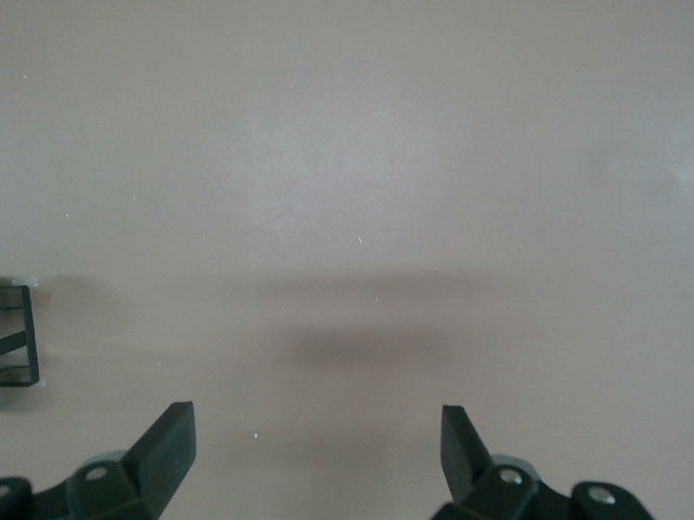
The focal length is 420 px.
> For the point at 535,234 and the point at 607,485, which is farther from the camera? Reply in plain English.
Between the point at 535,234 and the point at 607,485, the more distant from the lens is the point at 535,234.
> how far apart the point at 258,130 and the point at 573,29
A rough figure will do. Reply in plain English.
Between the point at 258,130 and the point at 573,29, the distance is 402 mm.
> I want to know how far the point at 233,225 is from the camera. A rough figure will do. Reply in plain English.
From where the picture was taken, the point at 233,225 is about 530 mm away.
> dist the point at 233,225 to the point at 20,126? A rough figure will do. Reply in plain English.
Going straight from the point at 233,225 to the point at 20,126 covers 286 mm.
> What depth does the camera see the point at 573,29 at? A rough figure will do. Reply in plain English.
The estimated depth of the point at 573,29 from the camera is 505 mm.
> Could you estimate how far the point at 20,126 is from the camera? A rough figure will do. Reply in plain English.
The image puts the point at 20,126 at a depth of 511 mm.
> How far back from the lens is the point at 165,109? A rough figure will do. Reply in plain English.
Along the camera's viewing axis, the point at 165,109 is 511 mm out.
